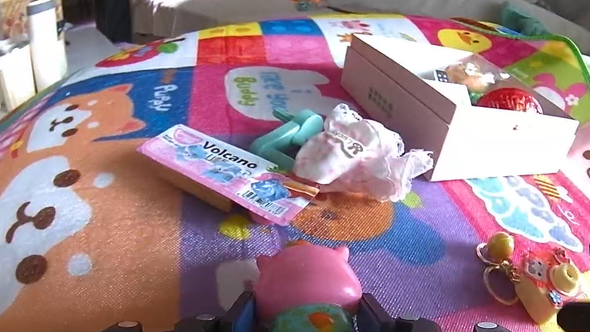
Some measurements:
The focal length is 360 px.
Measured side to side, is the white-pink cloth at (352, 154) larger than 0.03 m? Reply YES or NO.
YES.
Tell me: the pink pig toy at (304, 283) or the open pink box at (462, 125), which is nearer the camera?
The pink pig toy.
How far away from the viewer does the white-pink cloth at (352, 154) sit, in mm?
~207 mm.
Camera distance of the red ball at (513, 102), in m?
~0.283 m.
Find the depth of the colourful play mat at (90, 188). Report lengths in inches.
~8.5 in.
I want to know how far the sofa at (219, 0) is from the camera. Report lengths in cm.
~130.4 cm.
